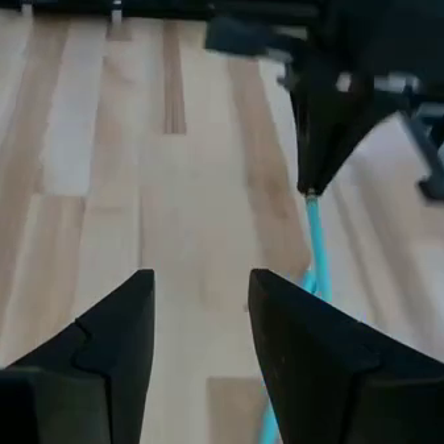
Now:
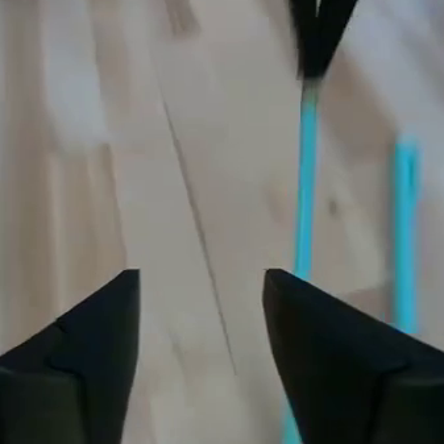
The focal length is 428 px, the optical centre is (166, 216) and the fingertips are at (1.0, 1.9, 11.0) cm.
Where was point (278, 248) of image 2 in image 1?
[200, 328]
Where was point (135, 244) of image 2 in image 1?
[85, 286]
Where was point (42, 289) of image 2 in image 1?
out of view
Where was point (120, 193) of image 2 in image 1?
[84, 242]
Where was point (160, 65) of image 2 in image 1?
[145, 150]
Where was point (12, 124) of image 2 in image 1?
[7, 157]
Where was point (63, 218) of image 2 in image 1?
[30, 248]
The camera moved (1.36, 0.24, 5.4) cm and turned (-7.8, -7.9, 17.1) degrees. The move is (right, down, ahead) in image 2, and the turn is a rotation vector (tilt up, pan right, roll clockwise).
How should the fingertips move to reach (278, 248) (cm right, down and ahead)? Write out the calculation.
Same point in image 1: (200, 328)
Lens distortion: small
Corrected for the turn = (200, 328) rotated by (7.8, 7.9, -17.1) degrees = (281, 247)
Shift in x = 281 − 278 = 3 px, too small to triangulate
Estimated depth ≈ 23.6 cm
Right of the camera = (x − centre x) × depth ÷ focal length = (278 − 166) × 23.6 ÷ 428 = 6.2 cm
Down from the camera = (y − centre y) × depth ÷ focal length = (248 − 216) × 23.6 ÷ 428 = 1.8 cm
From the fingertips = (right, down, depth) − fingertips = (6.2, 1.8, 23.6) − (1.0, 1.9, 11.0) = (5.2, -0.1, 12.6) cm
If I closed now, would that point be between the fingertips? no
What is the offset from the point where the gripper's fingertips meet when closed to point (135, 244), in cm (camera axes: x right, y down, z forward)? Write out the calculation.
Same point in image 1: (85, 286)
Lens distortion: small
Corrected for the turn = (85, 286) rotated by (7.8, 7.9, -17.1) degrees = (160, 239)
Shift in x = 160 − 135 = 25 px
Pixels from centre = 160 − 166 = -6 px
Depth = (focal length × move right − pixels from centre × move ahead) ÷ shift = (428 × 1.36 − (-6) × 5.4) ÷ 25 = (582.08 − (-32.4)) ÷ 25 = 614.48 ÷ 25 = 24.6 cm
Right of the camera = (x − centre x) × depth ÷ focal length = (135 − 166) × 24.6 ÷ 428 = -1.8 cm
Down from the camera = (y − centre y) × depth ÷ focal length = (244 − 216) × 24.6 ÷ 428 = 1.6 cm
From the fingertips = (right, down, depth) − fingertips = (-1.8, 1.6, 24.6) − (1.0, 1.9, 11.0) = (-2.8, -0.3, 13.6) cm
If I closed now, would that point be between the fingertips? no
